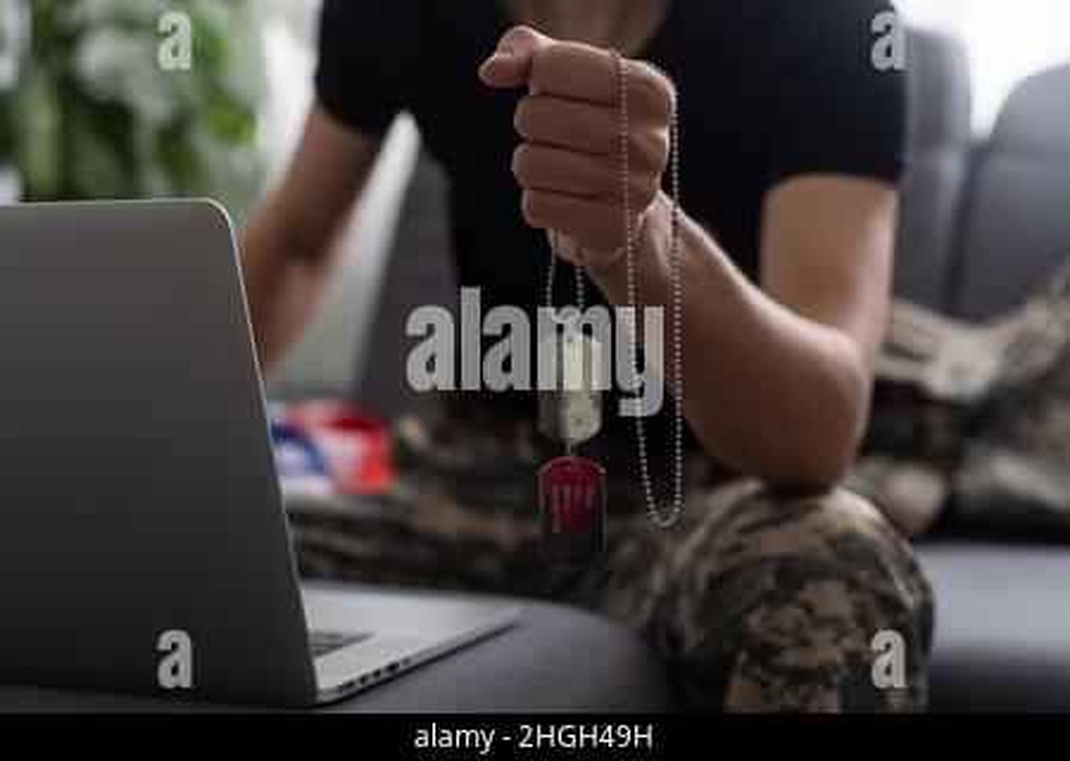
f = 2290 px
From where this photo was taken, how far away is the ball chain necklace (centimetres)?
It's roughly 104.3 centimetres from the lens.
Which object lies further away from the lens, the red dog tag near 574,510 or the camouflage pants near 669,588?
It's the camouflage pants.
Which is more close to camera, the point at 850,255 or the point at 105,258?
Pretty sure it's the point at 105,258.
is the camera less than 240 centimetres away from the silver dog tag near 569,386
Yes.
